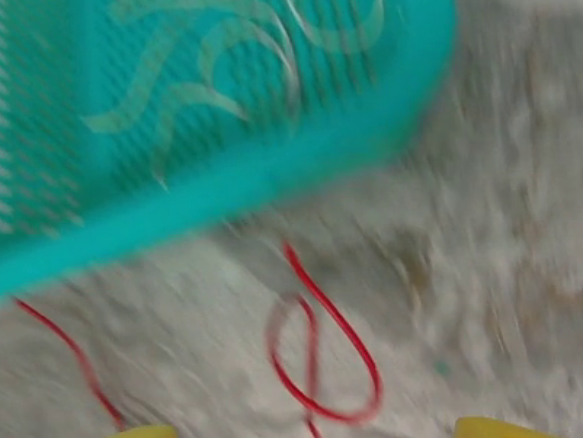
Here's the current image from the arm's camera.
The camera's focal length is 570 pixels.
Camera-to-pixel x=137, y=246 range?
18.8 cm
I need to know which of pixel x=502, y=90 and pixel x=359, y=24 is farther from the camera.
pixel x=359, y=24
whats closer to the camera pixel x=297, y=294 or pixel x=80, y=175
pixel x=297, y=294
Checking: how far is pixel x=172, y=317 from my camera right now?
30.3 cm
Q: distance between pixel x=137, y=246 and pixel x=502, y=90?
16.7 cm
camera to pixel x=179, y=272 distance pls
30.7 cm
